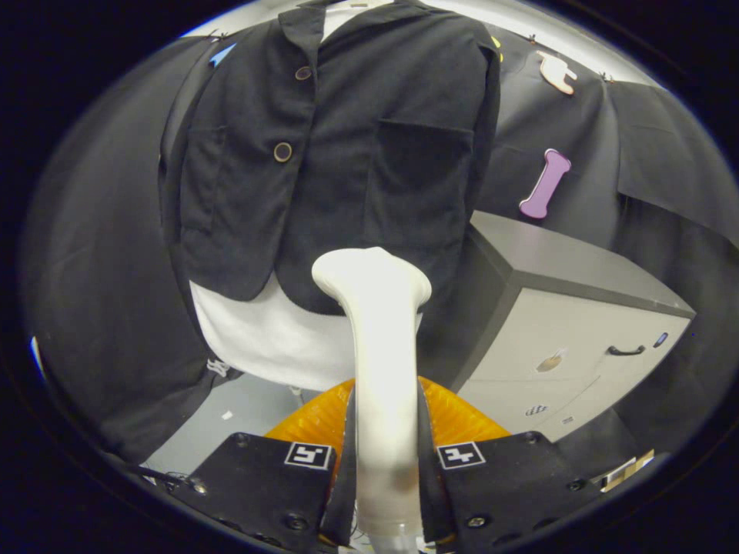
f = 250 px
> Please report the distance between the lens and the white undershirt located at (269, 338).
12.0 inches.
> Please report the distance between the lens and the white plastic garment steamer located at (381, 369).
4.6 inches.
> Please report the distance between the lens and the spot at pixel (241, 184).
9.2 inches.
